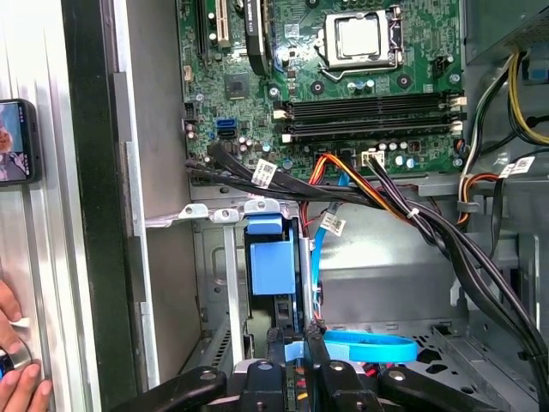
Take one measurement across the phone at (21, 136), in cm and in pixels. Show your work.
Real size ≈ 8.0 cm
Opposite edges: (21, 99), (21, 184)
Size in the image = 184 - 99 = 85 px
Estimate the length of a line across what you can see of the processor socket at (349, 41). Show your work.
Real size ≈ 7.4 cm
Opposite edges: (315, 45), (401, 37)
Size in the image = √((401 - 315)² + (45 - 37)²) = 86 px
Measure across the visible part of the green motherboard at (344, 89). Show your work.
Real size ≈ 24.2 cm
Opposite edges: (184, 89), (461, 89)
Size in the image = 461 - 184 = 277 px
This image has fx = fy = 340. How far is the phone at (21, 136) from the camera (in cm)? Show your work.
Depth = focal length · real size / size in the image = 340 · 8.0 / 85 = 32.0 cm
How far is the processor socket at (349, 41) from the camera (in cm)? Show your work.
Depth = focal length · real size / size in the image = 340 · 7.4 / 86 = 29.3 cm
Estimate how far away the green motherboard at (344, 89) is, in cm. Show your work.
Depth = focal length · real size / size in the image = 340 · 24.2 / 277 = 29.7 cm
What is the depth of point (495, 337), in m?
0.272
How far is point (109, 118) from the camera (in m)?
0.149
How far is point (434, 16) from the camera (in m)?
0.289
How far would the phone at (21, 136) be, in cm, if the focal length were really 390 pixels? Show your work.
Depth = focal length · real size / size in the image = 390 · 8.0 / 85 = 36.7 cm
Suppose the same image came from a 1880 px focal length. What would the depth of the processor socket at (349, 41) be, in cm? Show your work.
Depth = focal length · real size / size in the image = 1880 · 7.4 / 86 = 161.8 cm
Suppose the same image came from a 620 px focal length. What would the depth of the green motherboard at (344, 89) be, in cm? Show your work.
Depth = focal length · real size / size in the image = 620 · 24.2 / 277 = 54.2 cm
